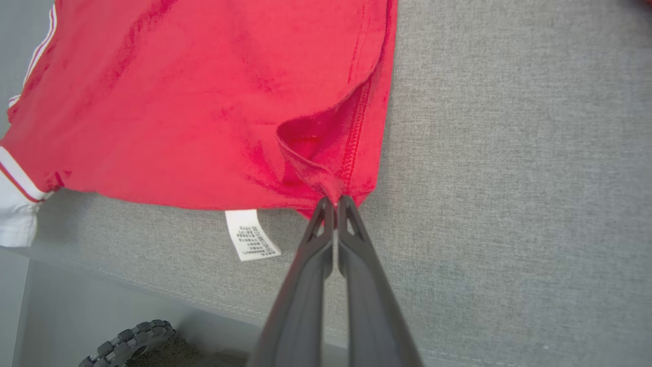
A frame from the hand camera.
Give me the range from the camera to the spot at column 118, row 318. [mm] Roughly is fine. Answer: ~226 millimetres
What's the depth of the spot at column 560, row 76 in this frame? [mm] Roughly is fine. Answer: ~139 millimetres
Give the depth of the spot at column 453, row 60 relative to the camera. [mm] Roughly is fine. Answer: ~155 millimetres
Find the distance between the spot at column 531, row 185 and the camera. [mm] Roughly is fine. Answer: ~137 millimetres
